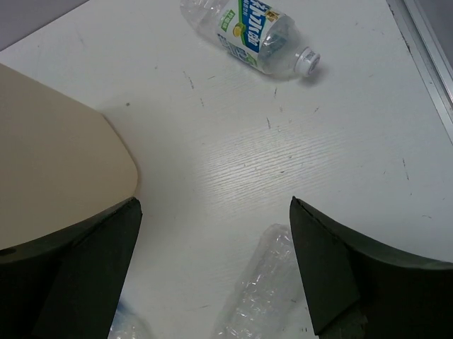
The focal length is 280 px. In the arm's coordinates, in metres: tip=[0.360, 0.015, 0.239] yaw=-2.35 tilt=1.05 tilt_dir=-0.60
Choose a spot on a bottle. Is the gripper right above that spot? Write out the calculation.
Bottle: pixel (255, 32)
Where the gripper would land: (274, 209)
Offset right in the image: about -0.007 m
Offset up in the image: about 0.206 m
Image right, in the arm's axes = (cos(yaw), sin(yaw)) = (cos(-2.35), sin(-2.35)) = (-0.703, -0.711)
Image up, in the arm's axes = (-sin(yaw), cos(yaw)) = (0.711, -0.703)
Move = offset right * image right + offset up * image up = -0.007 * (-0.703, -0.711) + 0.206 * (0.711, -0.703) = (0.151, -0.140) m
Goal = tip + move = (0.360, 0.015) + (0.151, -0.140) = (0.511, -0.125) m
Distance to move = sqrt(0.151^2 + (-0.140)^2) = 0.206 m
Lined up (within 0.02 m)? 0.206 >= 0.02, so no
